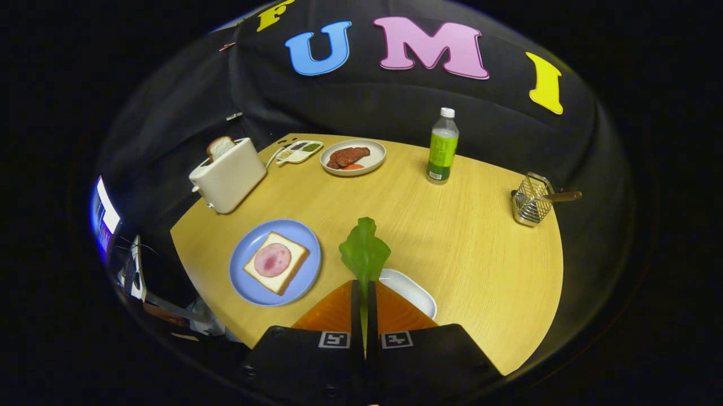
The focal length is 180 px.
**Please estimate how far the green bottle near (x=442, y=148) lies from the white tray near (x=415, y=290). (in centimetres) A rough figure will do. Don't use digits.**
Thirty-four centimetres

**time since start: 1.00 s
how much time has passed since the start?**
1.00 s has passed since the start.

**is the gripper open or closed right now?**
closed on something leafy

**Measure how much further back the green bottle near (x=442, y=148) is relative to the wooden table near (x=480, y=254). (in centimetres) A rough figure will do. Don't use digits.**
Eight centimetres

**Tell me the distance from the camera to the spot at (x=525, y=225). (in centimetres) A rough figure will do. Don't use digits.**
Thirty-two centimetres

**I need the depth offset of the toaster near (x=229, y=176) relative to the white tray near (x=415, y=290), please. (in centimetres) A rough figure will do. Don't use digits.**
Fourteen centimetres

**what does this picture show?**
a gripper holding a green leaf above a wooden table set with food, a toaster and a bottle.

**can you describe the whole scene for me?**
a gripper is holding a green lettuce-like leaf over a light wooden table. on the table there's a blue plate with bread and a round pink slice on it, a white toaster, a plate with some brown food, a bottle with a green label and a wire basket with a handle. black fabric hangs behind it all, with big colorful letters on it.

